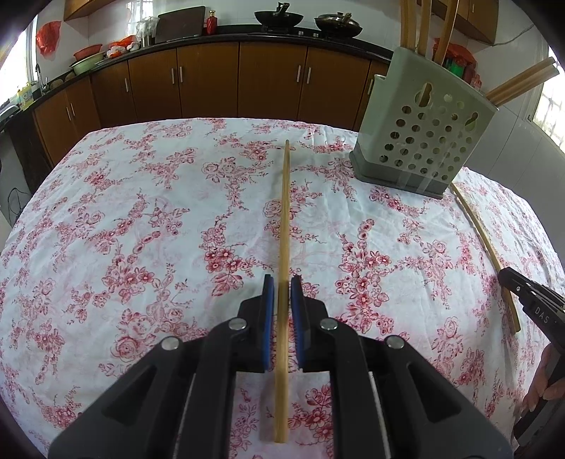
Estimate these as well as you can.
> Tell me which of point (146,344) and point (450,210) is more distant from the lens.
Point (450,210).
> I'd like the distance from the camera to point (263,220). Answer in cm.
Approximately 15.1 centimeters.
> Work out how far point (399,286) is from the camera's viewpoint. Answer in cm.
Approximately 12.8 centimeters.
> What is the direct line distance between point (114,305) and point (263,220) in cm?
Approximately 11.6 centimeters.
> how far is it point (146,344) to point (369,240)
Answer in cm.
Approximately 16.0 centimeters.
